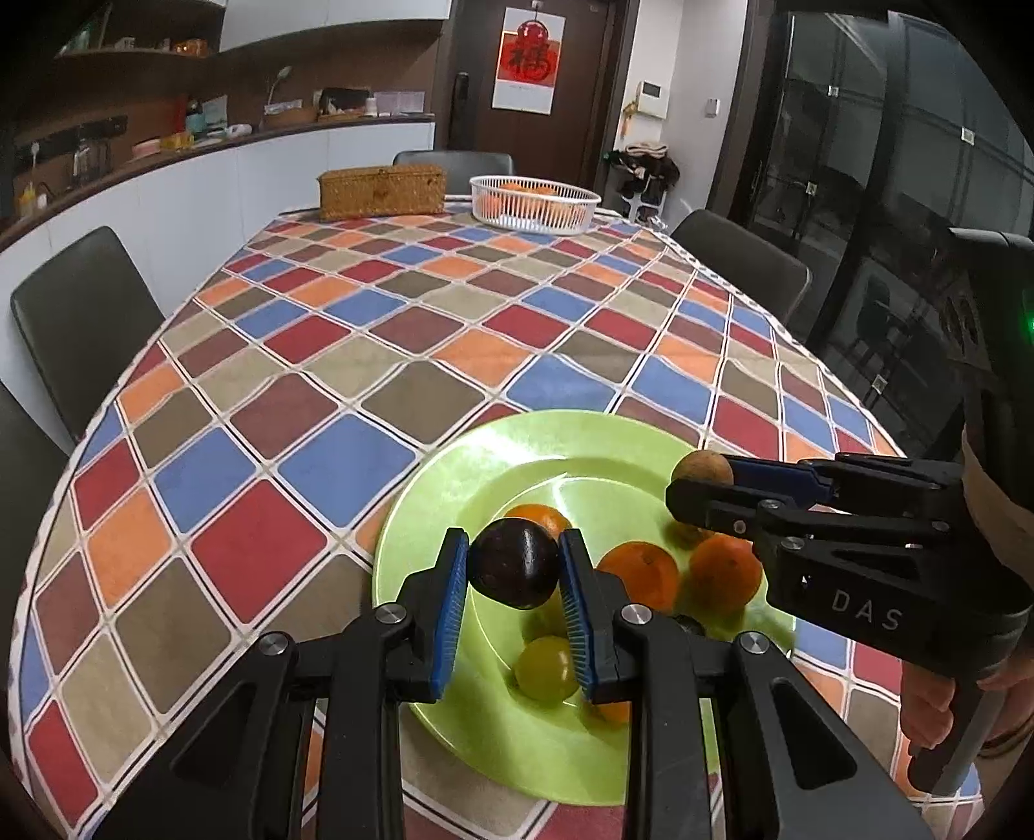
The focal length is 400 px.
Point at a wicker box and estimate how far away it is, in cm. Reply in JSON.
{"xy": [371, 190], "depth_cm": 60.8}
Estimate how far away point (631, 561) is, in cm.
15.8
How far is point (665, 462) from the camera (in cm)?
23.2
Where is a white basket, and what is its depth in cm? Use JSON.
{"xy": [565, 214], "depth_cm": 64.1}
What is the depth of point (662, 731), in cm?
4.7
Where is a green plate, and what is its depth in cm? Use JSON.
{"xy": [601, 468], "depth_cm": 23.2}
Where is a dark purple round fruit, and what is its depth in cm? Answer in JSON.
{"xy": [515, 558], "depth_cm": 10.8}
